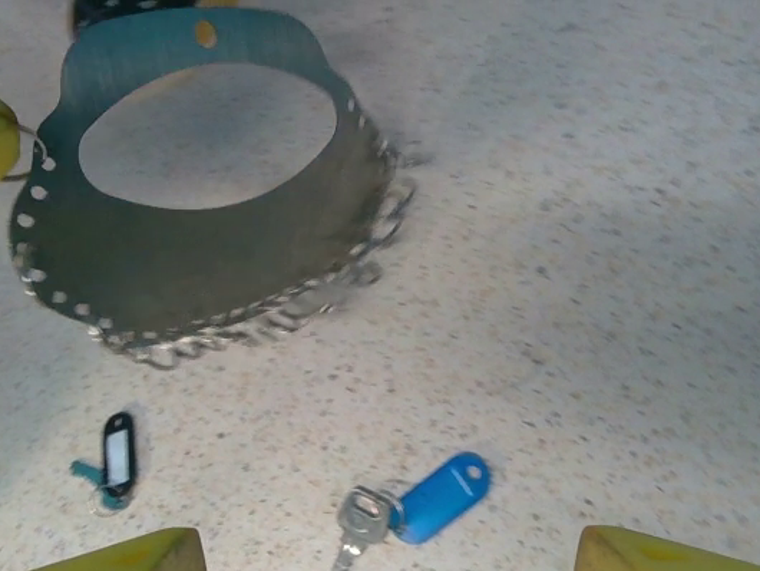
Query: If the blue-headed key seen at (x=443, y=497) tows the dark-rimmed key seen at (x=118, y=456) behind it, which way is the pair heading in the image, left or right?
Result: Right.
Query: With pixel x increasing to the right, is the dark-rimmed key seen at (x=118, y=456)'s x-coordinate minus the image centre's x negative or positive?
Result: Negative.
